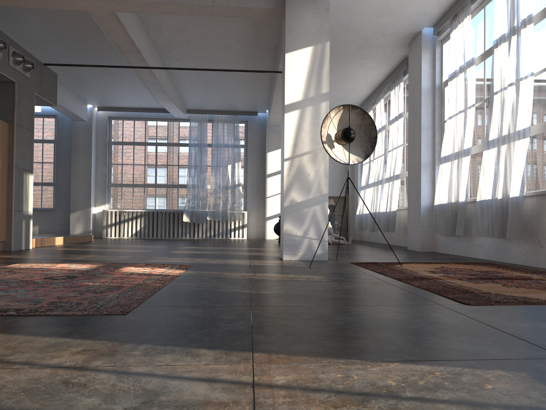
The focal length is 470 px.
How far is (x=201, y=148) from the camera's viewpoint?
14.7 metres

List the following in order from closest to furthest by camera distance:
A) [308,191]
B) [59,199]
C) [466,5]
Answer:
[308,191]
[466,5]
[59,199]

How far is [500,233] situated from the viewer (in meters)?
5.76

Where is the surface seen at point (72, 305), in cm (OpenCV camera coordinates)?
(-122, 50, 261)

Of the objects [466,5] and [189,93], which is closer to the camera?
[466,5]

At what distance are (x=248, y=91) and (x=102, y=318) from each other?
427 inches

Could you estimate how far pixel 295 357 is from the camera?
1644mm

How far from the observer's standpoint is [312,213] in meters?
6.15

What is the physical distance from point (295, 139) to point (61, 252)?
413 cm

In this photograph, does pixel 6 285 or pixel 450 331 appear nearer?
pixel 450 331

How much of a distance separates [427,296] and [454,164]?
4701 mm

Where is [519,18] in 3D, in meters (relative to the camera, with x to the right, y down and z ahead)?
(2.79, -2.43, 5.83)

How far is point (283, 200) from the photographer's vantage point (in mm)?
6184

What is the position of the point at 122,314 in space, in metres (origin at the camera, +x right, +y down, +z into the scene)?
(-0.86, 0.50, 2.38)

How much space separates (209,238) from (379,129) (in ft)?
20.0

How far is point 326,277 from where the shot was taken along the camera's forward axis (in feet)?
13.7

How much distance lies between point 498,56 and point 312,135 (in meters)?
2.67

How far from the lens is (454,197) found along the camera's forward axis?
7309mm

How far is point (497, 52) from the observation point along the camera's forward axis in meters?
6.31

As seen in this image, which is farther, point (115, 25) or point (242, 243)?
point (242, 243)

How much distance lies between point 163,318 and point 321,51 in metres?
4.84

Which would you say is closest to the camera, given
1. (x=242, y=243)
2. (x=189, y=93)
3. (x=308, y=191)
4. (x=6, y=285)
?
(x=6, y=285)

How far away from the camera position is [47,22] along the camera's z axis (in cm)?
828
